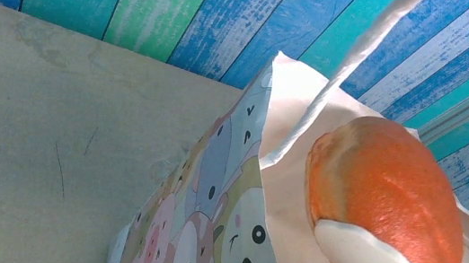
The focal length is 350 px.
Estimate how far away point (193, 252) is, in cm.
14.4
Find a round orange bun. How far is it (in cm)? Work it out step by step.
Location: (375, 179)
Edges: (310, 153), (460, 224)
Size in the image = √((460 − 310)² + (224 − 153)²) = 166 px
Physical size ≈ 6.9 cm
Depth = focal length × physical size ÷ size in the image = 350 × 6.9 ÷ 166 = 14.5 cm
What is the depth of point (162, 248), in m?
0.185
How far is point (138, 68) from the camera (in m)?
0.475
